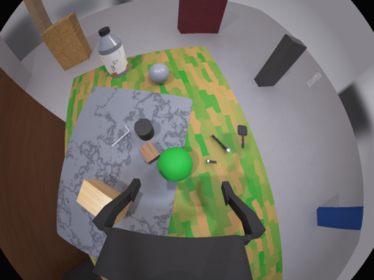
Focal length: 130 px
**Question:** For this image, determine the depth of the bolt at [210, 162].
**Answer:** about 28.7 centimetres

**Question:** What distance is the cylinder at [144, 129] from the camera at?
**Answer:** about 26.3 centimetres

**Question:** How far from the camera would you say the hex key at [122, 136] is?
**Answer:** about 28.7 centimetres

**Question:** Depth to the ball at [175, 164], please.
**Answer:** about 21.8 centimetres

**Question:** If I'm looking through this camera, how far away is the block at [149, 153]?
**Answer:** about 25.8 centimetres

**Question:** Please tell me the depth of the point at [236, 56] as seen from the camera.
**Answer:** about 139.9 centimetres

